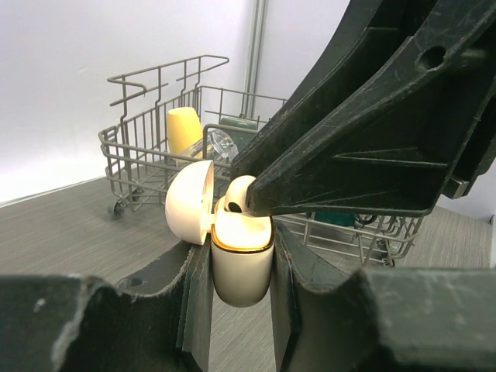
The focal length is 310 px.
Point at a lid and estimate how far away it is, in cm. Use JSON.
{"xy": [190, 194], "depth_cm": 9.7}
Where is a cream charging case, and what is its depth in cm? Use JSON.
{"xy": [242, 236], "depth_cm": 10.9}
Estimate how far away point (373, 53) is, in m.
0.128
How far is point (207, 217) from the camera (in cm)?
11.1
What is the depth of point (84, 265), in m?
0.425
